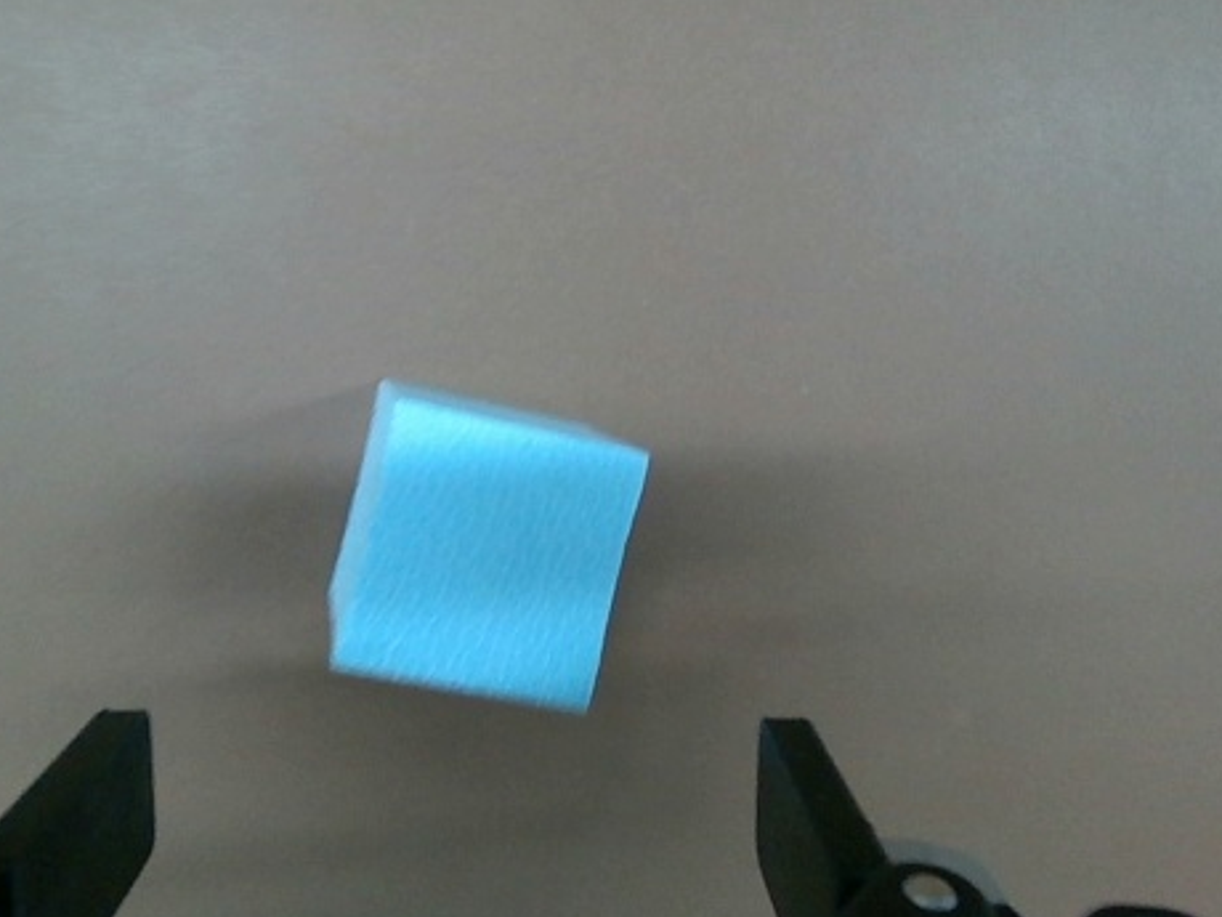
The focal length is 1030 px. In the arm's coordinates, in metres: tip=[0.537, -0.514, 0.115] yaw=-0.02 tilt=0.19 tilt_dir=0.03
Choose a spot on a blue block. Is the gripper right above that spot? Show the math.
Blue block: at (484, 548)
Where the gripper would land: (428, 631)
Gap right in the image ≈ 0.012 m
Gap up in the image ≈ 0.017 m
Image right, in the arm's axes = (cos(yaw), sin(yaw)) = (cos(-0.02), sin(-0.02)) = (1.000, -0.020)
Image up, in the arm's axes = (-sin(yaw), cos(yaw)) = (0.020, 1.000)
Move = gap right × image right + gap up × image up = 0.012 × (1.000, -0.020) + 0.017 × (0.020, 1.000) = (0.012, 0.017) m
Goal = tip + move = (0.537, -0.514) + (0.012, 0.017) = (0.549, -0.497) m
Distance to move = √(0.012² + 0.017²) = 0.021 m
Lined up (within 0.02 m)? 0.021 ≥ 0.02, so no
